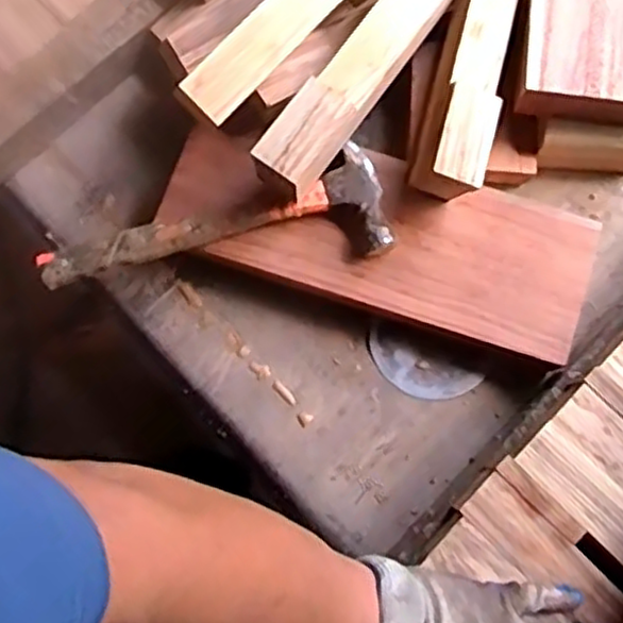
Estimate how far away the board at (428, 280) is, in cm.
66.5
